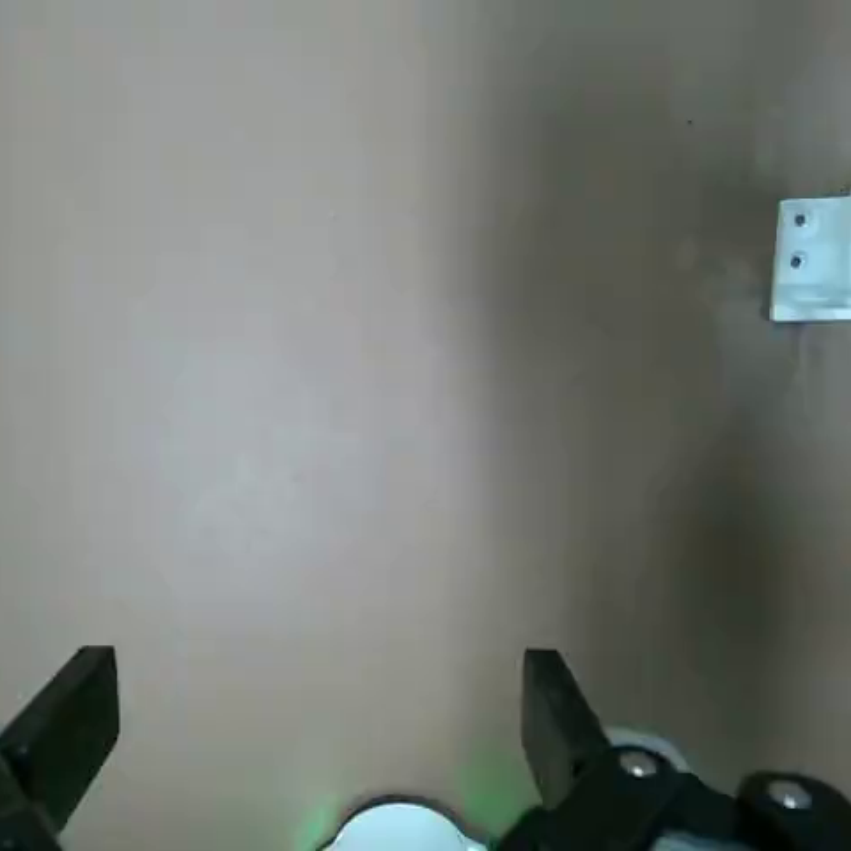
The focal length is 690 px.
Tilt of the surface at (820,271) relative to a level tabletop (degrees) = 19
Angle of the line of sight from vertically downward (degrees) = 13
